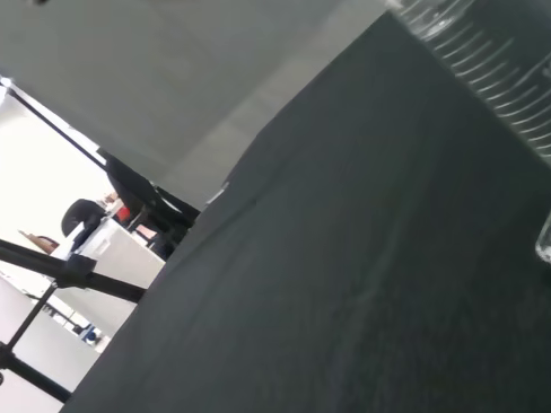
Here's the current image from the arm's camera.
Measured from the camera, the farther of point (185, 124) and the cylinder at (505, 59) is point (185, 124).
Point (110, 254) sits 2.44 m from the camera.
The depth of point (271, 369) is 0.29 m.
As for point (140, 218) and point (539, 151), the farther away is point (140, 218).
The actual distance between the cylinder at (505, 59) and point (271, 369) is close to 0.18 m.
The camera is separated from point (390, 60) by 0.57 m.
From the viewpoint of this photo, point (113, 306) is 2.64 m away.
